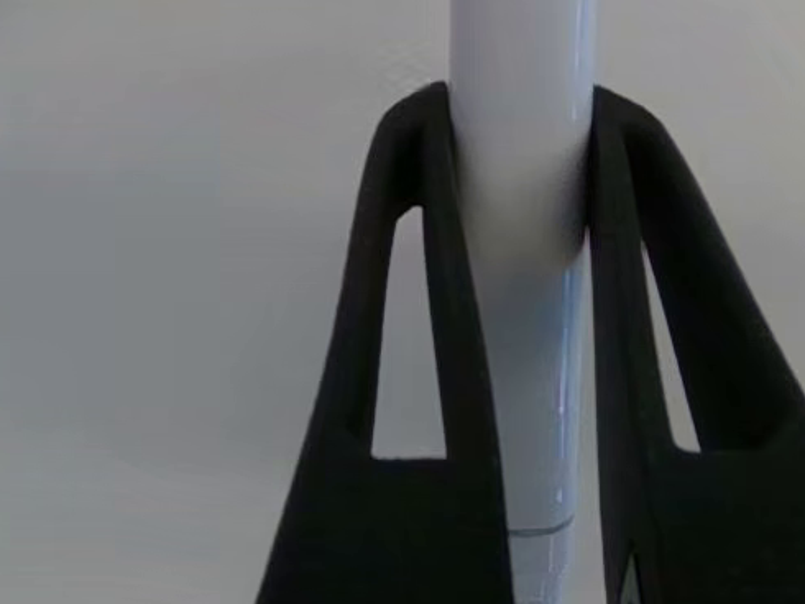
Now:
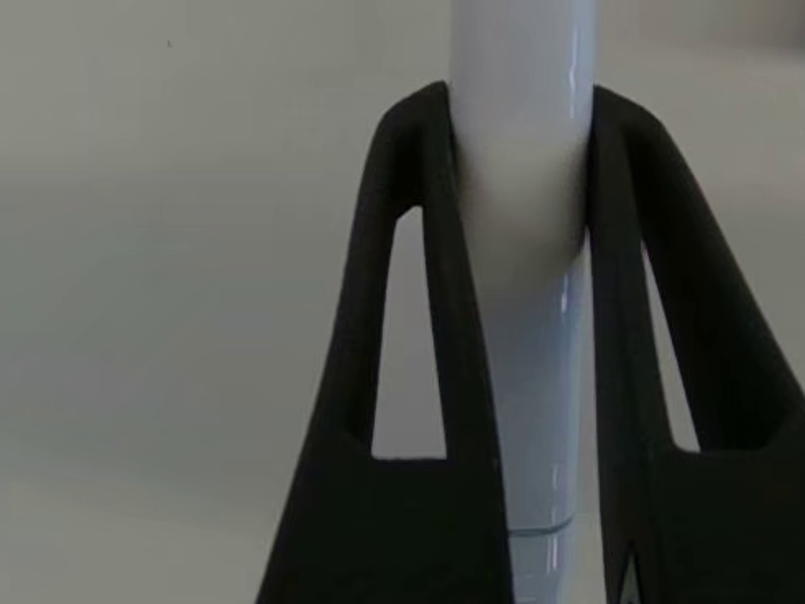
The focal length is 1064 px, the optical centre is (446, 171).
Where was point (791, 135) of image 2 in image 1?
out of view
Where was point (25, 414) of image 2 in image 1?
out of view
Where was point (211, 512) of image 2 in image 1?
out of view
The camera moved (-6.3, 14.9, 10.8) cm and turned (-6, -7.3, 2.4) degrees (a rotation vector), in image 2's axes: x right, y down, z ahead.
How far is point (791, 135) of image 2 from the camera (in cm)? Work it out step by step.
In image 1: out of view, so can't triangulate
Estimated depth ≈ 15.5 cm
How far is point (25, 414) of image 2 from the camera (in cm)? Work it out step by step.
In image 1: out of view, so can't triangulate
Estimated depth ≈ 19.7 cm
